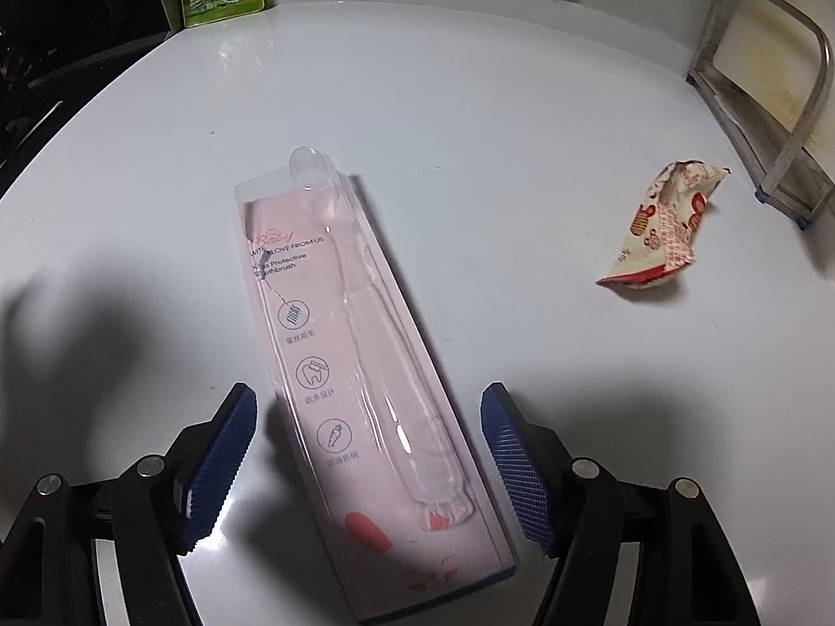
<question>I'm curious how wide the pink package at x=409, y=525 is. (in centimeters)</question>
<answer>5.6 cm</answer>
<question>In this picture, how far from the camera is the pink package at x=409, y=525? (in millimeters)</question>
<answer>107 mm</answer>
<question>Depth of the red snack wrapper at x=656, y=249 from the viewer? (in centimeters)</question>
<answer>11.9 cm</answer>
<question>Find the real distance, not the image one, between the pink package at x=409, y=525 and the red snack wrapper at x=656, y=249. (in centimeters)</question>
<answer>13.8 cm</answer>
